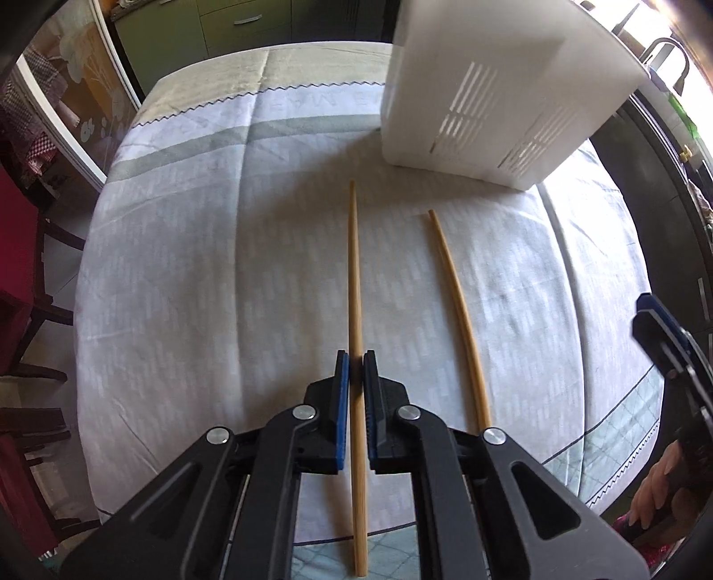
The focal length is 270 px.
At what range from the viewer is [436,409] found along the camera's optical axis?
0.140m

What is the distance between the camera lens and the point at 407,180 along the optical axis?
178 millimetres

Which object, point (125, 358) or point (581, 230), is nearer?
point (125, 358)

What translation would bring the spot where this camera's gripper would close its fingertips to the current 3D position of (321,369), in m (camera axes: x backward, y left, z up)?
(-0.010, 0.017, -0.006)

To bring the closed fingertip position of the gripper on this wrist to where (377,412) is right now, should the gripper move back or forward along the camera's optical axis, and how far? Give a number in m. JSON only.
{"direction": "back", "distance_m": 0.052}

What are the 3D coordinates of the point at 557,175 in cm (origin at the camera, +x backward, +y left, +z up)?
(-20.5, -20.8, 12.1)

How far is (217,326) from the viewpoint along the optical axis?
140 millimetres

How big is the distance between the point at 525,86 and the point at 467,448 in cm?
16.7

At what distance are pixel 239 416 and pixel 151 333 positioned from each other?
7.5cm

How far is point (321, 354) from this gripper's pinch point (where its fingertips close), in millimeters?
21

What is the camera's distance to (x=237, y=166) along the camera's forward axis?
0.168 meters

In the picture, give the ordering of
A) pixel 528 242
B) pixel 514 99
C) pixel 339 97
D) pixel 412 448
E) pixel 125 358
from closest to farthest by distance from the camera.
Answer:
pixel 412 448
pixel 514 99
pixel 125 358
pixel 528 242
pixel 339 97

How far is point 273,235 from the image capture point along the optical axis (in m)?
0.157

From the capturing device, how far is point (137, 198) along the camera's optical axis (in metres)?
0.155

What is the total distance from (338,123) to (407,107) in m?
0.080

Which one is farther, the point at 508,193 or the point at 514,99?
the point at 508,193

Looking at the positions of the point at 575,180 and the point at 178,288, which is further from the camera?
the point at 575,180

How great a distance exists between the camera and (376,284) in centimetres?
15.6

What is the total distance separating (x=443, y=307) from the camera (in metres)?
0.156

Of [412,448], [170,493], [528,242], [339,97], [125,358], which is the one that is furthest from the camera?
[339,97]

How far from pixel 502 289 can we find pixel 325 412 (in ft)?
0.464

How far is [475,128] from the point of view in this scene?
13.3 centimetres

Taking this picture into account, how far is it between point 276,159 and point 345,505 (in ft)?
0.739

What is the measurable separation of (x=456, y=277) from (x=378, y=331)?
0.058 metres

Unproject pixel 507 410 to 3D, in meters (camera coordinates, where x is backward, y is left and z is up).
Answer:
(-0.143, -0.097, -0.075)

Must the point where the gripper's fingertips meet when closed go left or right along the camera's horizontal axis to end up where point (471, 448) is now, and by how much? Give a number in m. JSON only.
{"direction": "right", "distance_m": 0.036}

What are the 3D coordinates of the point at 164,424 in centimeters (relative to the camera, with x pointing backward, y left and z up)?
(-12.1, 11.3, -7.8)
